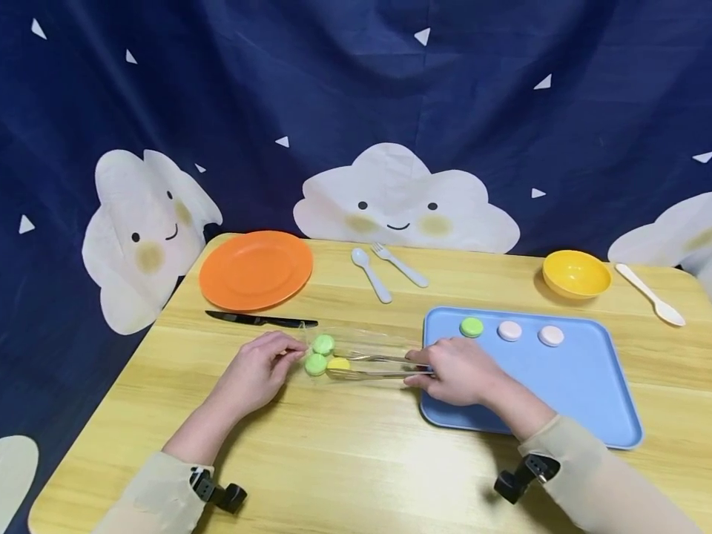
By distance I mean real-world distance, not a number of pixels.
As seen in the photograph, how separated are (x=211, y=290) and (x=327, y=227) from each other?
0.872 feet

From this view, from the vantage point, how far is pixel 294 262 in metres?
0.704

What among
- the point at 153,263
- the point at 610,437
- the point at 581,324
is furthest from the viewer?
the point at 153,263

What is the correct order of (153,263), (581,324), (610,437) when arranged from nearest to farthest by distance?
(610,437) < (581,324) < (153,263)

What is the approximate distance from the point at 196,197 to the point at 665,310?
0.963 metres

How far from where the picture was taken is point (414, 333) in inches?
23.35

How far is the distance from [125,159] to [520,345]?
2.376 feet

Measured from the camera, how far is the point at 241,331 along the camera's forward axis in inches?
25.02

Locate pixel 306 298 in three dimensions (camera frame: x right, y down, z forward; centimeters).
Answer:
(-9.4, 6.7, 67.2)

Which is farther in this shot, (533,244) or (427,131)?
(533,244)

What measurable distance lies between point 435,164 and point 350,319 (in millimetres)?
331

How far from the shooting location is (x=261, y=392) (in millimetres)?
468

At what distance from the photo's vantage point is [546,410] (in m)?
0.389

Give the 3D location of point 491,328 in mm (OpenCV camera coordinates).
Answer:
(232, 117, 583)

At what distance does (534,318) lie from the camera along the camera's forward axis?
0.589 metres

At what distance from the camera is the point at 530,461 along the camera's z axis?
14.30 inches

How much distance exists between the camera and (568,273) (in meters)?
0.608

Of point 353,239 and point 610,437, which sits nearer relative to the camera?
point 610,437

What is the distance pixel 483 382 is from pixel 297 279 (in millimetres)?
400

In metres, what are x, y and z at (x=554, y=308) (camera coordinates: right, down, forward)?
(0.353, 0.083, 0.602)

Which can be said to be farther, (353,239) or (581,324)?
(353,239)

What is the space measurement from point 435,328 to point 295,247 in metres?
0.338

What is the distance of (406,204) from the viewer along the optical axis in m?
0.654
